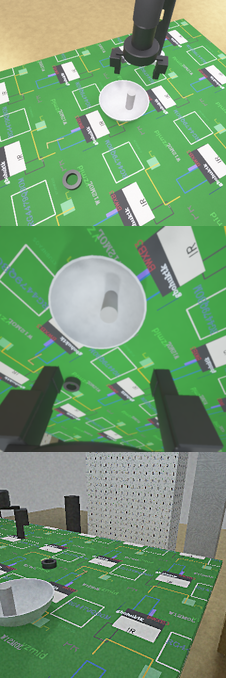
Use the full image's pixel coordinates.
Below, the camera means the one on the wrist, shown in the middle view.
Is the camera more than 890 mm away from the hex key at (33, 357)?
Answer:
no
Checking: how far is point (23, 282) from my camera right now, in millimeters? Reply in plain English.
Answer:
The camera sees point (23, 282) at a depth of 263 mm.
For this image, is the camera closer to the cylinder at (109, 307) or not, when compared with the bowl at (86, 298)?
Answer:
yes
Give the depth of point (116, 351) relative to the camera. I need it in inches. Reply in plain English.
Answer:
Point (116, 351) appears at a camera distance of 14.0 in.
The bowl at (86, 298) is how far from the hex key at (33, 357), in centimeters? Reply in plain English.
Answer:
Straight-line distance, the hex key at (33, 357) to the bowl at (86, 298): 23.4 cm.
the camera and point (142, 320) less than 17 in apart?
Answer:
yes
